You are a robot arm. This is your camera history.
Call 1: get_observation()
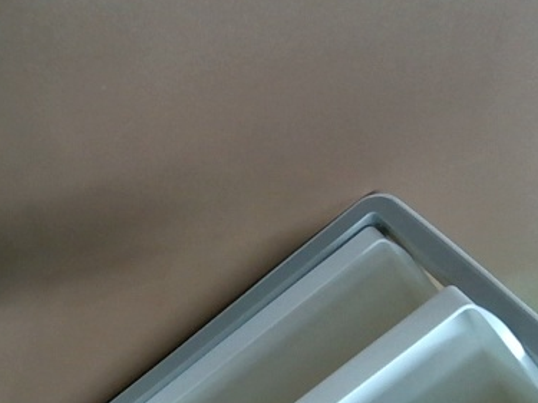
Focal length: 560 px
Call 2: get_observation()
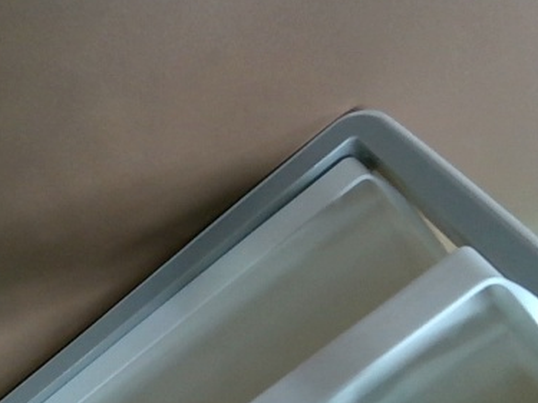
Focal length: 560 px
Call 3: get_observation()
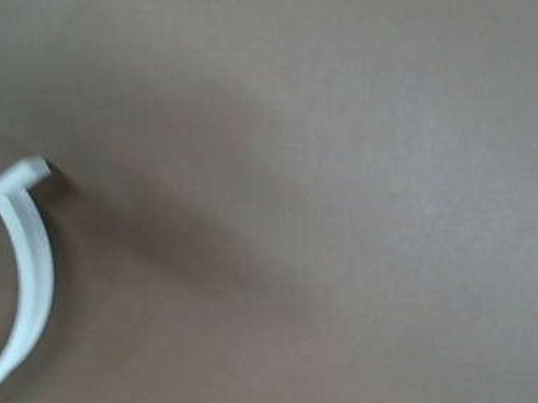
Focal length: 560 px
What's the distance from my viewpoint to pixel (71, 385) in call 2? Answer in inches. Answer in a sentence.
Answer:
The camera sees pixel (71, 385) in call 2 at a depth of 8.2in.
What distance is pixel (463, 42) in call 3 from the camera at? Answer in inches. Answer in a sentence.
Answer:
Pixel (463, 42) in call 3 has a depth from the camera of 10.9in.
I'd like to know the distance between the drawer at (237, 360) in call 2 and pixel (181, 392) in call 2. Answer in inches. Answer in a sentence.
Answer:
The Euclidean distance from the drawer at (237, 360) in call 2 to pixel (181, 392) in call 2 measures 1.0in.
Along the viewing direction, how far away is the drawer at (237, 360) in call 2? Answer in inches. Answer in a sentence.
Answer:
The drawer at (237, 360) in call 2 appears at a camera distance of 7.8in.
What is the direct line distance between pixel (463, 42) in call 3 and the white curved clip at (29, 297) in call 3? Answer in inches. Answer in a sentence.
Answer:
distance from pixel (463, 42) in call 3 to the white curved clip at (29, 297) in call 3 is roughly 9.7in
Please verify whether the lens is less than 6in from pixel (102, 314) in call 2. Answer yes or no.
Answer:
No.
